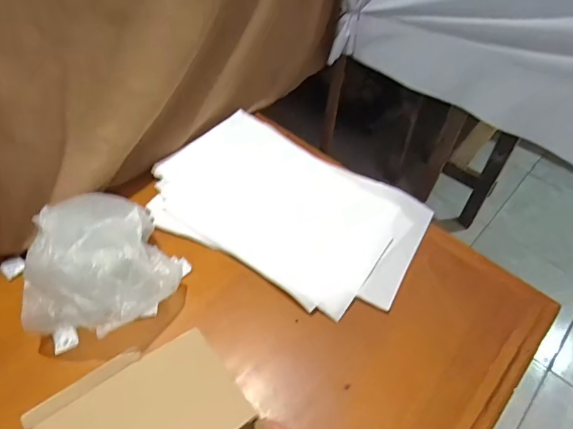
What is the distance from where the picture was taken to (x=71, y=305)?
1.682 ft

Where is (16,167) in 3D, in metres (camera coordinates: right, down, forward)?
(-0.353, -0.061, 0.553)

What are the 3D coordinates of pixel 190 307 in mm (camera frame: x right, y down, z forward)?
(-137, 133, 606)

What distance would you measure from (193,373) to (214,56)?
0.505 m

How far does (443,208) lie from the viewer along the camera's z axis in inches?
64.18

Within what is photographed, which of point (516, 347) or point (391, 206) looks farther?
point (391, 206)

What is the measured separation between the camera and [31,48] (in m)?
0.495

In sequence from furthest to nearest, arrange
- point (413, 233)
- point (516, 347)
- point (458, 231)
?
point (458, 231)
point (413, 233)
point (516, 347)

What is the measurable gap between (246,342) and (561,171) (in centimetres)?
150.4

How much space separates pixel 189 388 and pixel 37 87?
1.344 feet

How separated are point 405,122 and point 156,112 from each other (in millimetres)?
1058

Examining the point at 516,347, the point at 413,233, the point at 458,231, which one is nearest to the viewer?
the point at 516,347

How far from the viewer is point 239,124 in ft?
2.757

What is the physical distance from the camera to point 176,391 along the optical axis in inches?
18.48

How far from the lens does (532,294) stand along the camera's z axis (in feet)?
2.031

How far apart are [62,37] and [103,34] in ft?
0.206

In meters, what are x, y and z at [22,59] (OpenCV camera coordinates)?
(-0.308, -0.181, 0.493)

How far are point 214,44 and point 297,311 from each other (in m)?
0.453

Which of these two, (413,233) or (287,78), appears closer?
(413,233)

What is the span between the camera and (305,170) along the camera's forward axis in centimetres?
78.8

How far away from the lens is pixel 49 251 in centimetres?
51.5

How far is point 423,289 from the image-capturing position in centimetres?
62.6
